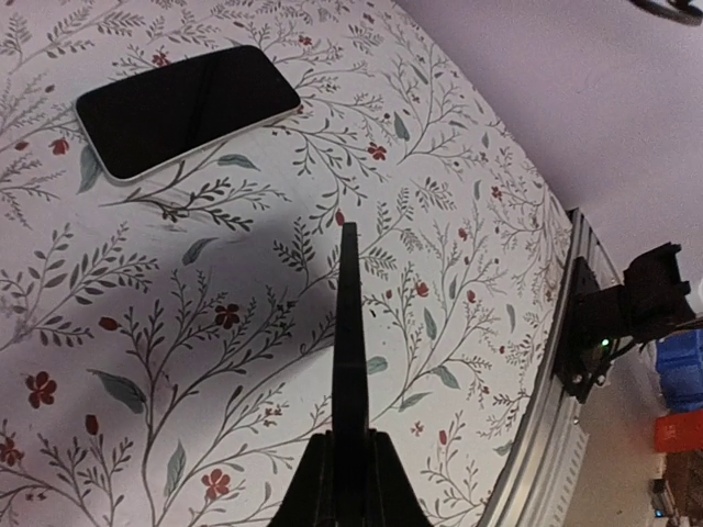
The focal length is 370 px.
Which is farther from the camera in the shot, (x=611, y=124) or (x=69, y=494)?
(x=611, y=124)

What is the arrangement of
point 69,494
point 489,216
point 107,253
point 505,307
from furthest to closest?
point 489,216 → point 505,307 → point 107,253 → point 69,494

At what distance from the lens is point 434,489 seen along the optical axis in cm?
21.8

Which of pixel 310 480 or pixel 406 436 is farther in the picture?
pixel 406 436

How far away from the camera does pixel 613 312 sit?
0.343 meters

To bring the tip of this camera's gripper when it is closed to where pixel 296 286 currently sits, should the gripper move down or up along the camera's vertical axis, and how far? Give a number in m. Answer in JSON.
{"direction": "up", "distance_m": 0.036}

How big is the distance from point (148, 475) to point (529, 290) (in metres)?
0.362

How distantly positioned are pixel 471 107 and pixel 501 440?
374mm

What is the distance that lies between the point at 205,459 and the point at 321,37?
346 millimetres

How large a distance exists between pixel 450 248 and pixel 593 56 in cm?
36.0

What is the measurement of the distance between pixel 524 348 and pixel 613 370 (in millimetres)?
255

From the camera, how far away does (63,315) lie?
14.1cm

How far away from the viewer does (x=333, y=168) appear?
0.263 metres

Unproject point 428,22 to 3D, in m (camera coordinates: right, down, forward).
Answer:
(0.113, -0.331, 0.447)

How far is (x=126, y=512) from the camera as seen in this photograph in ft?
0.412

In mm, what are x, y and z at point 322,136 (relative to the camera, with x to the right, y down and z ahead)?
(-19, -90, 268)

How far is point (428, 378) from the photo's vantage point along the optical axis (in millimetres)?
247

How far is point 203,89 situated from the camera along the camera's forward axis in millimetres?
215

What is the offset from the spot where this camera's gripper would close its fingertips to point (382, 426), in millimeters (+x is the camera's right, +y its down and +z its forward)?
(21, 52, 122)

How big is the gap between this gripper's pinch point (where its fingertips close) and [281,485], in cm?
10.8

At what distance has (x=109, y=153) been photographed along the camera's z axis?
0.170m

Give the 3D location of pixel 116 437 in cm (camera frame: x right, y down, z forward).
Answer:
(-10.7, 8.3, 13.7)

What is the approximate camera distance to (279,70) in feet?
0.880

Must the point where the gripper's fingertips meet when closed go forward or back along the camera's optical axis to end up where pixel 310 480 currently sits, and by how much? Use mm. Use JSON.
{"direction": "back", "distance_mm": 25}

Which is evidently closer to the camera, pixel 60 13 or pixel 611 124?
pixel 60 13

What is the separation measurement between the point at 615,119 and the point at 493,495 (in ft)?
1.600

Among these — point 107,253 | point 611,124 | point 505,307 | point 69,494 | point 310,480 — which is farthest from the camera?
point 611,124
